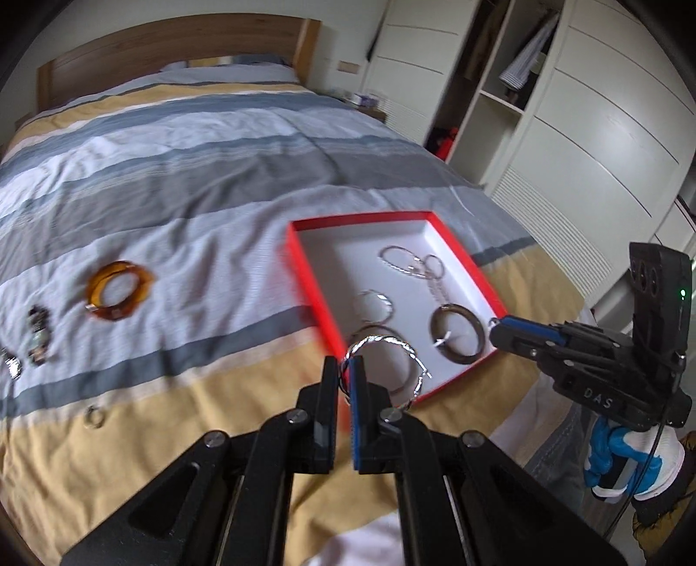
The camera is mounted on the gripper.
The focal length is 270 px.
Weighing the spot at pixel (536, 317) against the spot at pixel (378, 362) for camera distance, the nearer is the spot at pixel (378, 362).
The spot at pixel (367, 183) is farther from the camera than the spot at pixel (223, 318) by 21.4 centimetres.
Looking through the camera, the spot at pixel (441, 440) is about 7.2 centimetres away.
